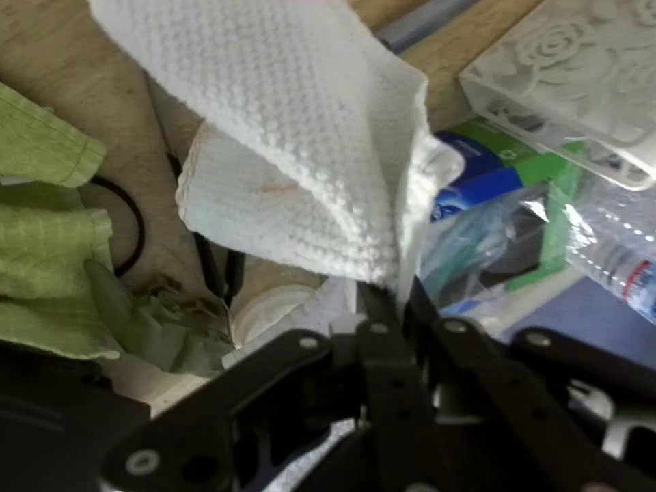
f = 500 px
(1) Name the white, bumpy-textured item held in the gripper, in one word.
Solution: Cloth
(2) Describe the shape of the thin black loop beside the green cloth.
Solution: Rounded, like an oval ring
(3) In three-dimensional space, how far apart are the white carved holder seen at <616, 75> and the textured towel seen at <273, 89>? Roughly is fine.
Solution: I get 25 centimetres.
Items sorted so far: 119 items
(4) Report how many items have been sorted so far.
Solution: So far, 119 items have been sorted.
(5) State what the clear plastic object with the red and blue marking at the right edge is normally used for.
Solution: Holding drinks
